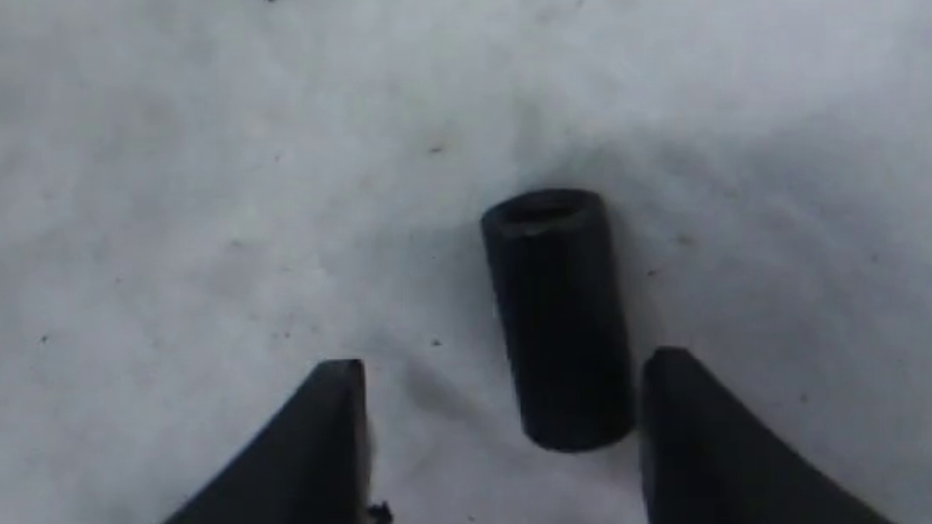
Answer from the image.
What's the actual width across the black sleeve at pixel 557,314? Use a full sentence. From the image, the width of the black sleeve at pixel 557,314 is estimated at 1.8 centimetres.
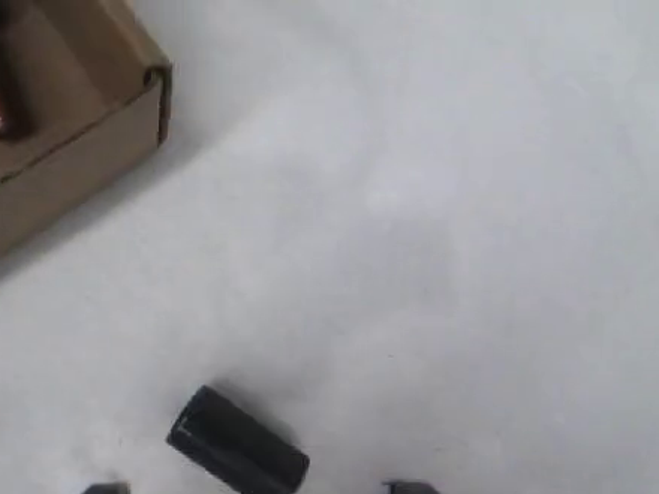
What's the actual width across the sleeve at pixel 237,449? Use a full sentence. From the image, the width of the sleeve at pixel 237,449 is estimated at 1.8 centimetres.
